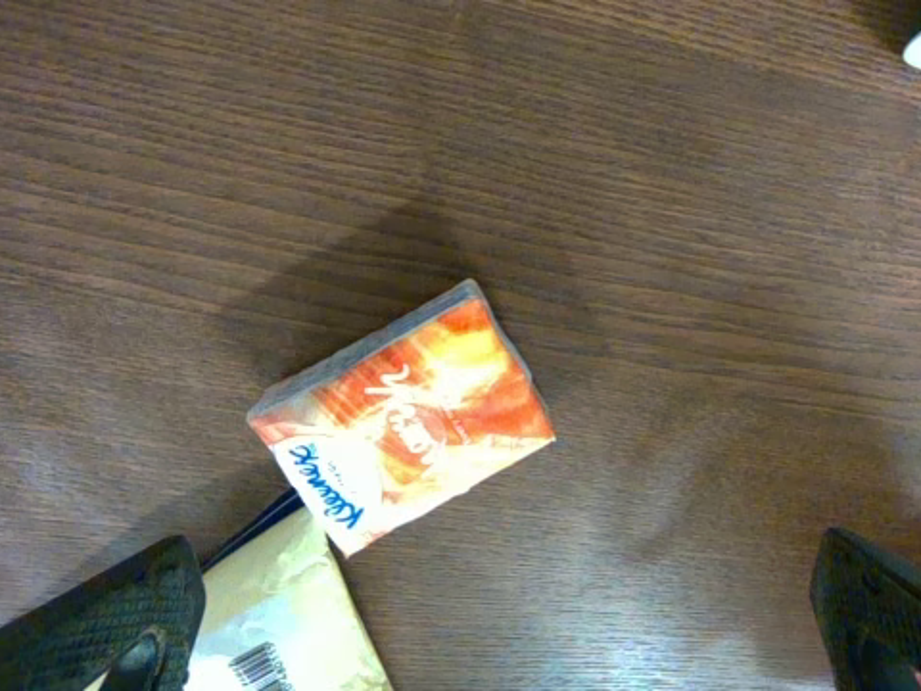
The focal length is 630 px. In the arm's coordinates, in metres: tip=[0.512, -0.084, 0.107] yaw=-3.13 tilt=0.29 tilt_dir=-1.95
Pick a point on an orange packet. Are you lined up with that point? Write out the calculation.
Orange packet: at (409, 415)
Going straight down, the gripper lands at: (475, 411)
Offset right in the picture ≈ -0.019 m
Offset up in the picture ≈ 0.000 m
Picture right, in the arm's axes = (cos(yaw), sin(yaw)) = (cos(-3.13), sin(-3.13)) = (-1.000, -0.012)
Picture up, in the arm's axes = (-sin(yaw), cos(yaw)) = (0.012, -1.000)
Move = offset right · picture right + offset up · picture up = -0.019 · (-1.000, -0.012) + 0.000 · (0.012, -1.000) = (0.019, 0.000) m
Target = tip + move = (0.512, -0.084) + (0.019, 0.000) = (0.531, -0.084) m
Distance to move = √(0.019² + 0.000²) = 0.019 m
Lined up (within 0.02 m)? 0.019 < 0.02, so yes
